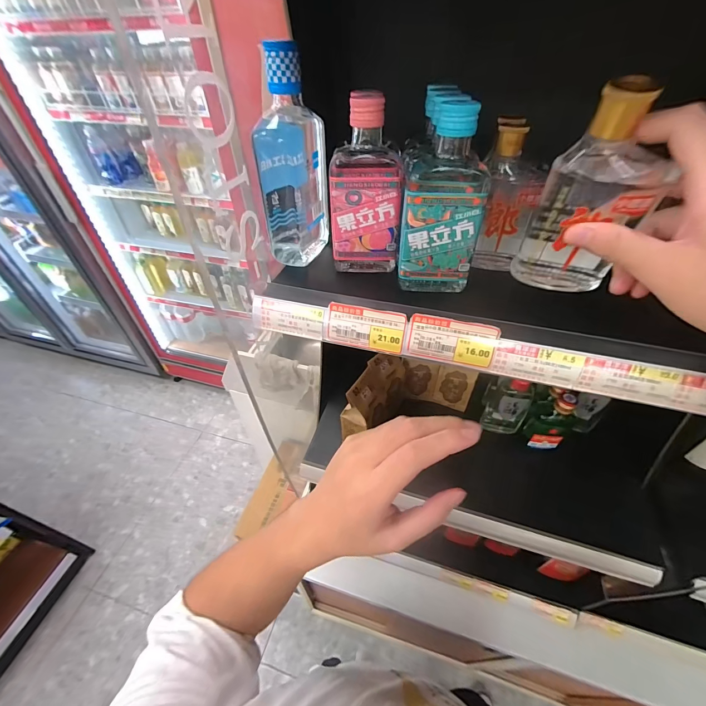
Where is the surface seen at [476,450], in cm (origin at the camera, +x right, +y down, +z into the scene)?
(30.5, 24.0, 80.6)

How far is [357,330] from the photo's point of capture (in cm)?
29.1

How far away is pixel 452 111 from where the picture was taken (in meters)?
0.238

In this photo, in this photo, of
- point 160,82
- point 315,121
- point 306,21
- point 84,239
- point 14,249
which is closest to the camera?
point 315,121

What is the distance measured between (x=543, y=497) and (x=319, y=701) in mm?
659

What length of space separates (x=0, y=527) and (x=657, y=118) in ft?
6.336

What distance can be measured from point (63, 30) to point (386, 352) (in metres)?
1.761

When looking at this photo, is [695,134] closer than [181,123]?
Yes

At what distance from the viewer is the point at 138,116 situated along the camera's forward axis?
126.6cm

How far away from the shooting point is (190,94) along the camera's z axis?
1.073 meters

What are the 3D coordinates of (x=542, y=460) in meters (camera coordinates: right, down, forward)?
(0.430, 0.244, 0.742)

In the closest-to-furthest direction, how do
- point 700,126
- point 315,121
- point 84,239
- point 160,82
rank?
point 700,126
point 315,121
point 160,82
point 84,239

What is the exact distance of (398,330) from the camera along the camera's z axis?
281 mm

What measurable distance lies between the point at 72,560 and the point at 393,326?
75.67 inches

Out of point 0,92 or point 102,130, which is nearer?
point 0,92

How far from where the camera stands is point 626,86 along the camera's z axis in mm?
168

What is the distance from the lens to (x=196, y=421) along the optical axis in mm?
2255

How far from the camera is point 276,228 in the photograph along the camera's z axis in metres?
0.357

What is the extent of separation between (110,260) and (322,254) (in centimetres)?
189.3

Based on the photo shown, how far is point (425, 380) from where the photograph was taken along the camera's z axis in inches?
24.78

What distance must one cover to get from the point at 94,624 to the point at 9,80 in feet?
6.906

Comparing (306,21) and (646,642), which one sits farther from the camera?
(646,642)

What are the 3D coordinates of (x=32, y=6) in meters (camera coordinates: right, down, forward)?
(-1.061, -1.145, 1.078)
